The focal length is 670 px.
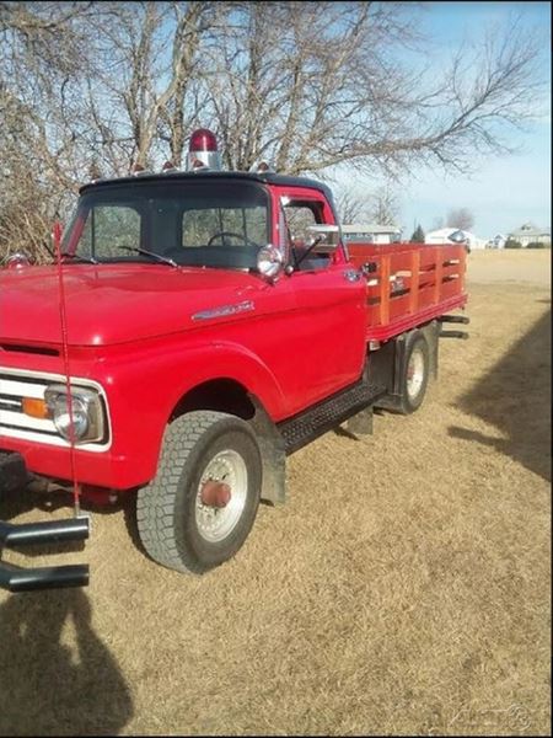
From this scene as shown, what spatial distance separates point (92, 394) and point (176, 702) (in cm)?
128

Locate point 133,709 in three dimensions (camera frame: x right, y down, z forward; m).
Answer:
(-0.45, 1.07, 2.12)

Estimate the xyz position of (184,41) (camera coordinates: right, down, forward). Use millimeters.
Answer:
(-1006, -3599, 7375)

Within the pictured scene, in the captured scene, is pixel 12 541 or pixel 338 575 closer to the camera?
pixel 12 541

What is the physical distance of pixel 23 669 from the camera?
278 cm

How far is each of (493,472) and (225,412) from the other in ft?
6.69

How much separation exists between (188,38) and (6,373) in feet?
18.3

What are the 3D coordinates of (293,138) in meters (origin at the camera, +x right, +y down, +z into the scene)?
(0.28, -3.84, 11.20)

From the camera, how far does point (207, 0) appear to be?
4.38 metres

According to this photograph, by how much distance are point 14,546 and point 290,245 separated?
97.5 inches

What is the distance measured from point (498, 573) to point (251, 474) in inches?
54.9

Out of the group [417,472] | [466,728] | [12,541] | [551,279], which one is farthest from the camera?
[417,472]

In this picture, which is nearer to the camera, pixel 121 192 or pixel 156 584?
pixel 156 584

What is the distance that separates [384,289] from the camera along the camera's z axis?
223 inches

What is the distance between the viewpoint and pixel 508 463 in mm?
4543

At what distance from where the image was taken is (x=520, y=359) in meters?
3.09

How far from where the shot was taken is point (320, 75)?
991 centimetres

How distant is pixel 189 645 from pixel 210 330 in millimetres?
1504

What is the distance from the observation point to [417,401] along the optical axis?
22.3 ft

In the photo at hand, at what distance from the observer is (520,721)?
5.74 feet

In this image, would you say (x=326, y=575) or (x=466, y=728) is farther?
(x=326, y=575)

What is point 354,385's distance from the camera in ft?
17.9

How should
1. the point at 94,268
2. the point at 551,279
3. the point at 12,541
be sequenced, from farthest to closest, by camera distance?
the point at 94,268 → the point at 12,541 → the point at 551,279
